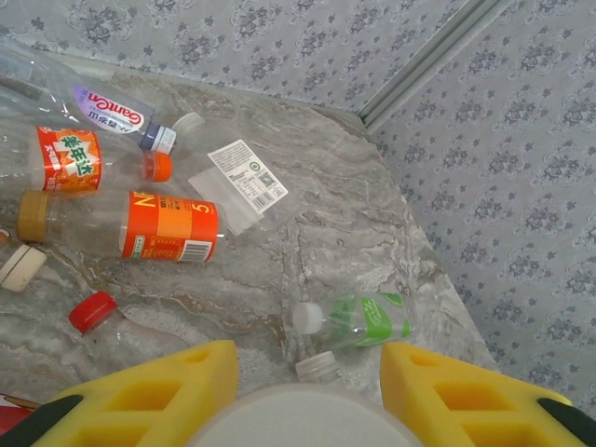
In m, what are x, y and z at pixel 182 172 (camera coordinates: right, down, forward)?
(-0.130, -0.055, 0.394)

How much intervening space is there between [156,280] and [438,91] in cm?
62.7

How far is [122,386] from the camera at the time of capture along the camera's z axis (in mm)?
67

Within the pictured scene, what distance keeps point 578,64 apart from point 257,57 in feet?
1.60

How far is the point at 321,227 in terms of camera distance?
20.26 inches

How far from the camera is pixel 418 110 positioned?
74.2cm

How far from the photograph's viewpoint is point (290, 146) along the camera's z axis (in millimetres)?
566

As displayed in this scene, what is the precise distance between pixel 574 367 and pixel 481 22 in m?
0.60

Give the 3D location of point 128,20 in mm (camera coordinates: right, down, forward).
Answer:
(-203, -237, 419)

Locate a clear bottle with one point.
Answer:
[112,114]

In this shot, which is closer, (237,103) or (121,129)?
(121,129)

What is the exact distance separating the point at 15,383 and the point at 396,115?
748 mm

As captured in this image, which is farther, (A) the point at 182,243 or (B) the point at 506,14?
(B) the point at 506,14

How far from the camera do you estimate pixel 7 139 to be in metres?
0.32

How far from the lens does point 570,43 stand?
55.4cm

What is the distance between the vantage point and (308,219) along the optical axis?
1.665ft

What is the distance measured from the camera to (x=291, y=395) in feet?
0.20

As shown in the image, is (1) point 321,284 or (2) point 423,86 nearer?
(1) point 321,284
